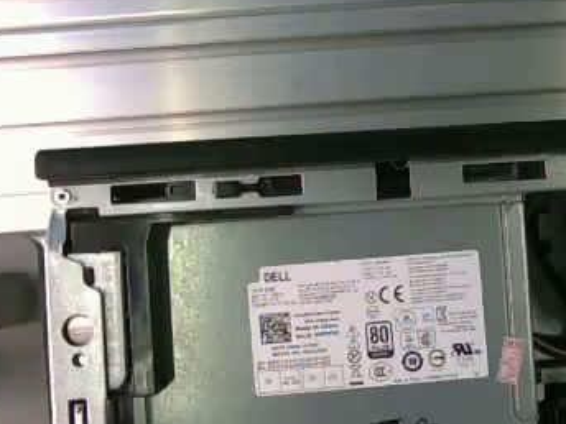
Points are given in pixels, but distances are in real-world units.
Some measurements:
Find the distance between pixel <494, 84> and pixel <165, 324>. 9.7 in
I want to know how far pixel <71, 10> is from pixel <371, 148>. 10.1 in
Does pixel <298, 281> lie beyond 5.6 in of the camera? (yes/no) Yes
